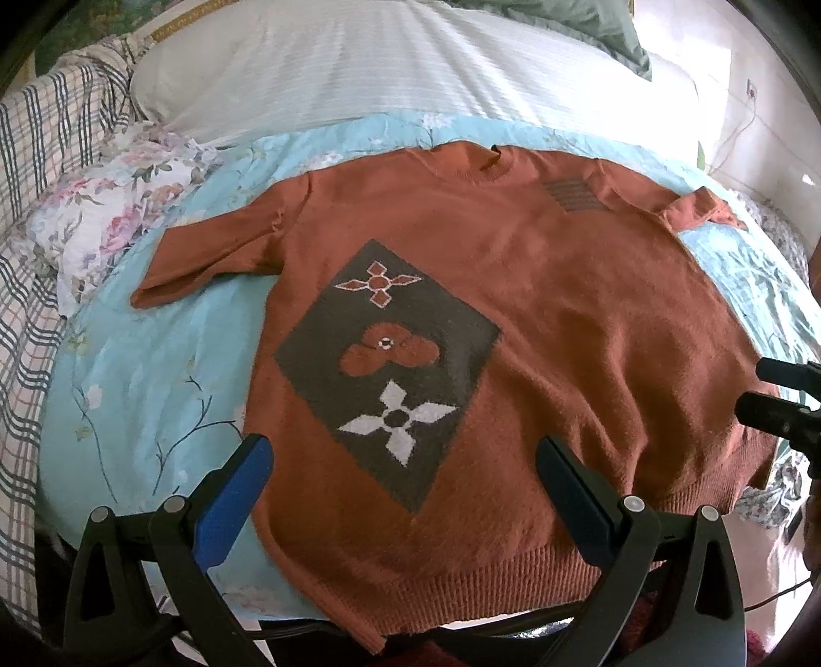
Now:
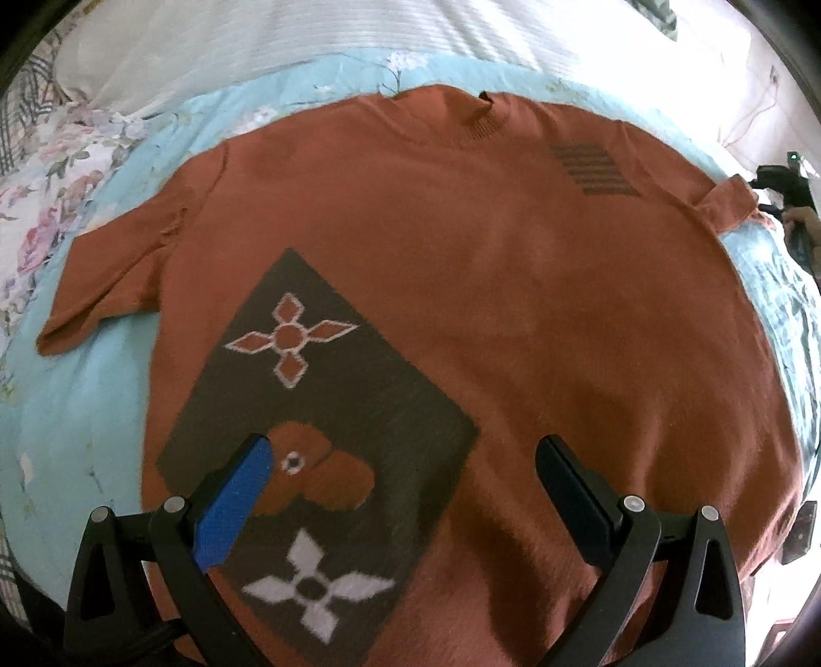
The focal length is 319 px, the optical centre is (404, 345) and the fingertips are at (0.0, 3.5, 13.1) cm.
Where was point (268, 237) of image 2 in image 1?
[355, 232]
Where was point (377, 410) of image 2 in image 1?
[438, 317]
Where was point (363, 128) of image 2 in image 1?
[411, 171]
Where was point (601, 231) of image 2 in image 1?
[577, 233]
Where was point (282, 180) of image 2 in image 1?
[358, 200]
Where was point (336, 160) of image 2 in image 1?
[396, 191]
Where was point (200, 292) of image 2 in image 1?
[312, 258]
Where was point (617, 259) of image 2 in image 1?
[589, 248]
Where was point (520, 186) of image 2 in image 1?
[521, 208]
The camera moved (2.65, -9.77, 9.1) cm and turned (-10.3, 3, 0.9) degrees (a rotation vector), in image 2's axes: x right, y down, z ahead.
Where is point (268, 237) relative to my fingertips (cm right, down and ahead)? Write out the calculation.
In image 1: (355, 232)
Lens distortion: noticeable, but triangulation still works here
Without the rotation = (355, 232) rotated by (10.3, -3, -0.9) degrees = (330, 162)
Disparity in y = 162 - 237 = -75 px
Pixels from centre = 162 - 345 = -183 px
Depth = (focal length * move down - pixels from centre * move ahead) / disparity = (319 * (-9.77) - (-183) * 9.1) / (-75) = (-3116.63 - (-1665.3)) / (-75) = -1451.33 / (-75) = 19.4 cm
Right of the camera ~ -9.2 cm
Down from the camera ~ -7.3 cm
Offset = (right, down, depth) - fingertips = (-9.2, -7.3, 19.4) - (0.0, 3.5, 13.1) = (-9.2, -10.8, 6.3) cm
Would the fingertips close on that exact spot? no
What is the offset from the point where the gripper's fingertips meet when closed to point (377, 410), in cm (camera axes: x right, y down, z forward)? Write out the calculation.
In image 1: (438, 317)
Lens distortion: small
Without the rotation = (438, 317) rotated by (10.3, -3, -0.9) degrees = (421, 257)
Disparity in y = 257 - 410 = -153 px
Pixels from centre = 257 - 345 = -88 px
Depth = (focal length * move down - pixels from centre * move ahead) / disparity = (319 * (-9.77) - (-88) * 9.1) / (-153) = (-3116.63 - (-800.8)) / (-153) = -2315.83 / (-153) = 15.1 cm
Right of the camera = (x - centre x) * depth / focal length = (377 - 404) * 15.1 / 319 = -1.3 cm
Down from the camera = (y - centre y) * depth / focal length = (410 - 345) * 15.1 / 319 = 3.1 cm
Offset = (right, down, depth) - fingertips = (-1.3, 3.1, 15.1) - (0.0, 3.5, 13.1) = (-1.3, -0.4, 2.0) cm
Would the fingertips close on that exact spot? no
